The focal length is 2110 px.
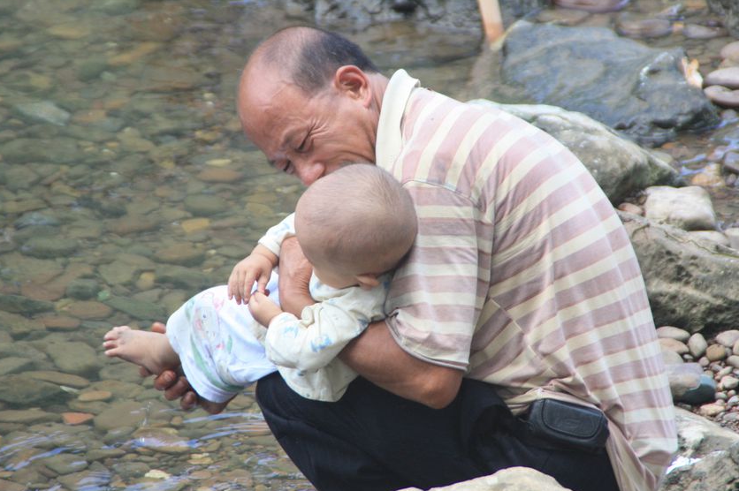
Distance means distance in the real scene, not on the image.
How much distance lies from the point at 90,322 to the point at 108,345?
265 cm

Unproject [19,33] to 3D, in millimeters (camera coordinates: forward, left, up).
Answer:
(12584, 2093, 1264)

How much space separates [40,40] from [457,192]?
8.96 metres

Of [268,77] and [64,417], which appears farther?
[64,417]

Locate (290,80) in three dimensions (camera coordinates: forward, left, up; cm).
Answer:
(420, 16, 33)

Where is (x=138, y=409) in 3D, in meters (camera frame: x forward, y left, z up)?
(7.03, 0.77, -0.55)

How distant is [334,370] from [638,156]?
4.63 m

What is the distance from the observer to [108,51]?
12.3 metres

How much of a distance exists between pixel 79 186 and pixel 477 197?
6.16 m

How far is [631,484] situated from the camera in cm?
412

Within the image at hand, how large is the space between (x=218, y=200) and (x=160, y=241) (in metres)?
0.63

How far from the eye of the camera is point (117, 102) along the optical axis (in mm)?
11166

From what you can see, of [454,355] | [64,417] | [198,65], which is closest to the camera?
[454,355]

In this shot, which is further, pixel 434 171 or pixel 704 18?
pixel 704 18

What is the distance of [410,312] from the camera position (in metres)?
3.79

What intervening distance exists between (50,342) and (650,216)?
238 cm

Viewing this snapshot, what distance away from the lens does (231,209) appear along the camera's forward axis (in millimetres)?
9483

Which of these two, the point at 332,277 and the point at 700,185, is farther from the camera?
the point at 700,185

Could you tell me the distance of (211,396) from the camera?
5.02 meters

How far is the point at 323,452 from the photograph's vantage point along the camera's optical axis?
4543 millimetres

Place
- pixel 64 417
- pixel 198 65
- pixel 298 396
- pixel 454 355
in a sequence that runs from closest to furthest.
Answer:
pixel 454 355, pixel 298 396, pixel 64 417, pixel 198 65

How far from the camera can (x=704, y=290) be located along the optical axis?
271 inches

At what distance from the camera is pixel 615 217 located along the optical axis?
4.09 metres
